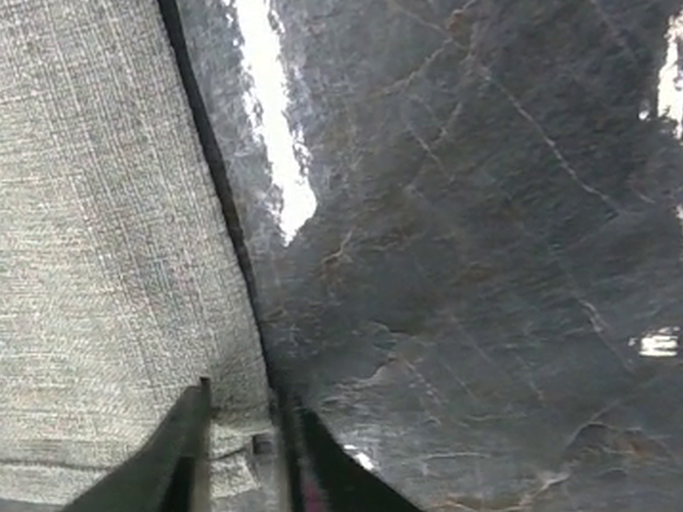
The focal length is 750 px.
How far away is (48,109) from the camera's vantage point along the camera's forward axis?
13.6 cm

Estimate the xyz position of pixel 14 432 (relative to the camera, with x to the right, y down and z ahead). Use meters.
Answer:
(-0.080, 0.043, 0.173)

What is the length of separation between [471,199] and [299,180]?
0.095ft

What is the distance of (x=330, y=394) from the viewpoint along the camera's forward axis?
0.15 metres

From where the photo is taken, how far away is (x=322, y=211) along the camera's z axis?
0.434 feet

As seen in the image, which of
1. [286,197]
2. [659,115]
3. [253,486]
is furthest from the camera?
[253,486]

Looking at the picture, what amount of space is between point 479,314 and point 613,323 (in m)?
0.02

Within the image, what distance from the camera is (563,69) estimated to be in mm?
113

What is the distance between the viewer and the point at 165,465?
0.325ft

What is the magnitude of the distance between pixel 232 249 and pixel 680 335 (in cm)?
7.7

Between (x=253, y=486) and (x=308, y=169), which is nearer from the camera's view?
(x=308, y=169)

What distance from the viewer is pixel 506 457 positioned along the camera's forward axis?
14.6 centimetres

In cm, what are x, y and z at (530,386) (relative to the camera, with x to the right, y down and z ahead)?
(3.4, 2.4, 13.7)

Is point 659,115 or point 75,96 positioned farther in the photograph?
point 75,96

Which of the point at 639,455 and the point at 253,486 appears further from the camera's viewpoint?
the point at 253,486

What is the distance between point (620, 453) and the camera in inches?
5.47

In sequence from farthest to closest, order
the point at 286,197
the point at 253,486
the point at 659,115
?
the point at 253,486, the point at 286,197, the point at 659,115

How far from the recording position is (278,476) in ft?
0.51

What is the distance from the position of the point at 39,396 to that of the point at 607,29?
136 millimetres

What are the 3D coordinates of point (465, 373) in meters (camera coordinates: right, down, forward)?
(0.022, 0.022, 0.140)

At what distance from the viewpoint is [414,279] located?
0.13m

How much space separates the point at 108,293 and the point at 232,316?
0.087ft
